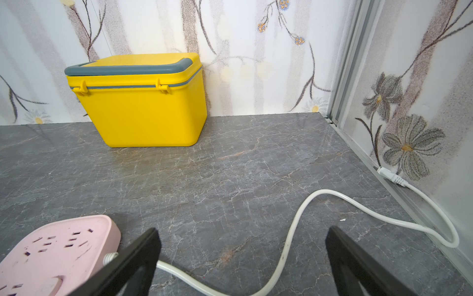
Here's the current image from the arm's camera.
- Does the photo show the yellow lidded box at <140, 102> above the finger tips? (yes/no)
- Yes.
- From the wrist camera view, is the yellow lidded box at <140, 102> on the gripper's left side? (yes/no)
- yes
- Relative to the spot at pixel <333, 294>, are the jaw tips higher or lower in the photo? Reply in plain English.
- In the photo, the jaw tips appear higher than the spot at pixel <333, 294>.
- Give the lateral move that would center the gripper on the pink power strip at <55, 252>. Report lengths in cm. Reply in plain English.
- To line the gripper up with the pink power strip at <55, 252>, it needs to move 19.8 centimetres to the left.
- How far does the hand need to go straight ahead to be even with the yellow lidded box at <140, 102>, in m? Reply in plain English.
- To be level with the yellow lidded box at <140, 102>, the gripper must still advance 0.244 metres.
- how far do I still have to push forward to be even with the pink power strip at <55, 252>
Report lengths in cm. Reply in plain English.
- Counting only the direction the gripper points, the pink power strip at <55, 252> is ahead of the jaw tips by 4.6 centimetres.
